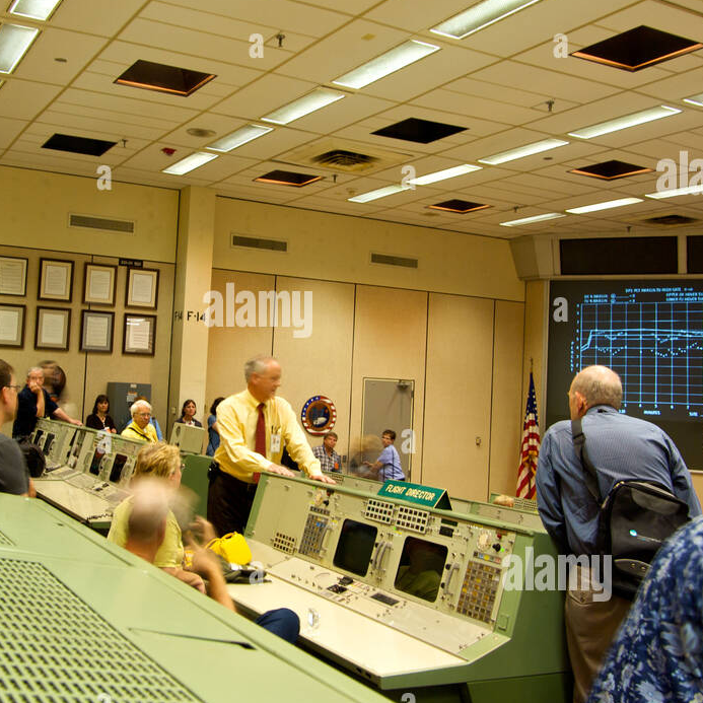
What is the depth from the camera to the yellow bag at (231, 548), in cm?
344.1
